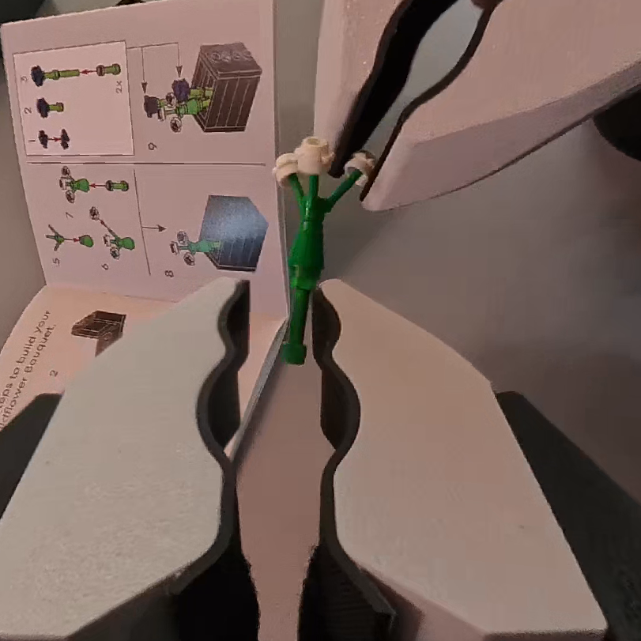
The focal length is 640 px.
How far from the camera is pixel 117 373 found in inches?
3.80

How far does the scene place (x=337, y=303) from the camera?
0.381 feet

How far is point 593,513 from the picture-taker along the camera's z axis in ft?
0.25

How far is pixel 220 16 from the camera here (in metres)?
0.19

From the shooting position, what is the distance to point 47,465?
8.0 cm

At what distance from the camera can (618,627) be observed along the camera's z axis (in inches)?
2.55

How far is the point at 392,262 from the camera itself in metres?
0.22
